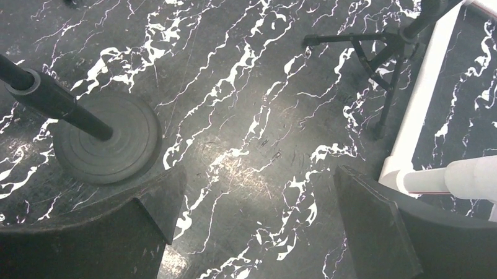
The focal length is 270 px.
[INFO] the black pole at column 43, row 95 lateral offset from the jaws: left: 5.4 inches
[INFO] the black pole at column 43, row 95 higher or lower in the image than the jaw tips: higher
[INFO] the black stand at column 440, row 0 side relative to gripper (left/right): right
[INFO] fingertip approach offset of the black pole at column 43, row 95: 1.9 inches
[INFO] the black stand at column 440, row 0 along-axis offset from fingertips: 6.1 inches
